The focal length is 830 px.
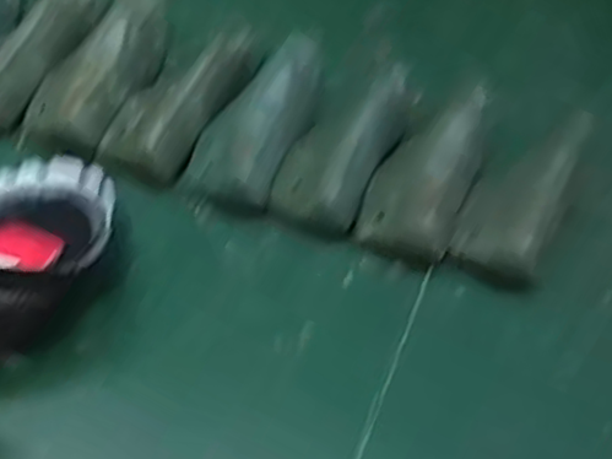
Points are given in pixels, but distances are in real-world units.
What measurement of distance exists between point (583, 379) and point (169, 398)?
0.965 feet

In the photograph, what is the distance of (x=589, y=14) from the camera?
818 mm

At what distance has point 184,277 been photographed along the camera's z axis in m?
0.644

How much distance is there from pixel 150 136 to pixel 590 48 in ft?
1.405

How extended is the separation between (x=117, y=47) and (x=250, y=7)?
18.3 centimetres

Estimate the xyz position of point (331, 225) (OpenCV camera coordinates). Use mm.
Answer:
(20, -3, 653)

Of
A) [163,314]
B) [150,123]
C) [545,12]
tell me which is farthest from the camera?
[545,12]

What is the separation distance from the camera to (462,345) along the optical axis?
0.604 m

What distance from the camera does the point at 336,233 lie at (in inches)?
26.22

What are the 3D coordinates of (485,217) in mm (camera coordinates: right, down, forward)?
(139, -9, 638)

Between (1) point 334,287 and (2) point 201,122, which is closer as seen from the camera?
(1) point 334,287

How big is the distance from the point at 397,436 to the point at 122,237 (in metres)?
0.263

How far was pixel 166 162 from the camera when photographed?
0.684 meters

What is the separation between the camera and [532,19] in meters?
0.826

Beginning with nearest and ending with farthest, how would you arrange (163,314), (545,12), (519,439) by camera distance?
(519,439), (163,314), (545,12)

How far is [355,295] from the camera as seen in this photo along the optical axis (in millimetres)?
634

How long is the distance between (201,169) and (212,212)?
0.036m

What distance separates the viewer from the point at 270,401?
0.576 metres

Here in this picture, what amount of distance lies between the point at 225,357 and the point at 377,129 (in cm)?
22.0

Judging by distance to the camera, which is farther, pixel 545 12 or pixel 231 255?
pixel 545 12

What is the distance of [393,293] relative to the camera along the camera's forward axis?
0.631 metres

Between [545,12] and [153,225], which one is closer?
[153,225]

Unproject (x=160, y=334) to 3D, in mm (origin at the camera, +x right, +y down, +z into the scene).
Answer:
(-107, 77, 612)
